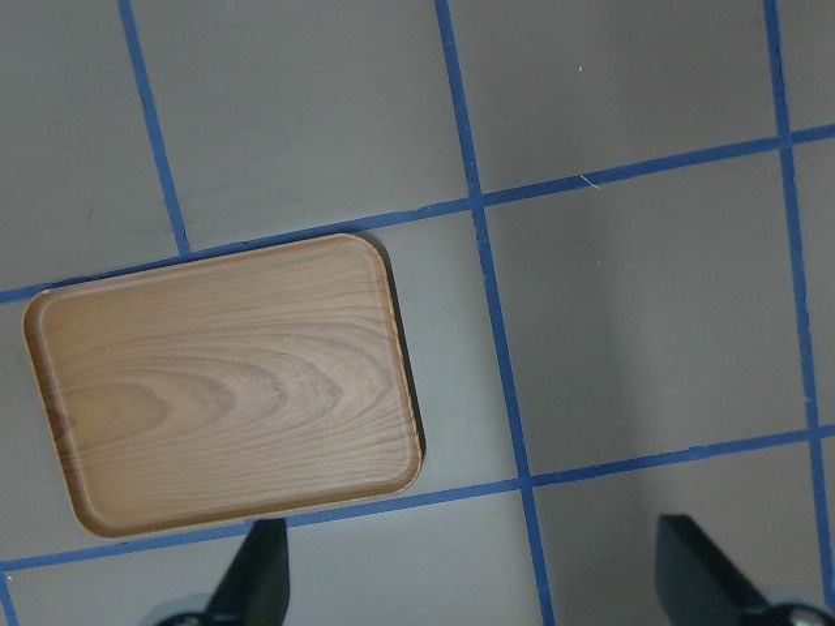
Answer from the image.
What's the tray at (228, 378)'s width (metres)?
0.225 metres.

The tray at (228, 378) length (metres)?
0.319 metres.

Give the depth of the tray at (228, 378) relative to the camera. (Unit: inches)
20.2 inches.

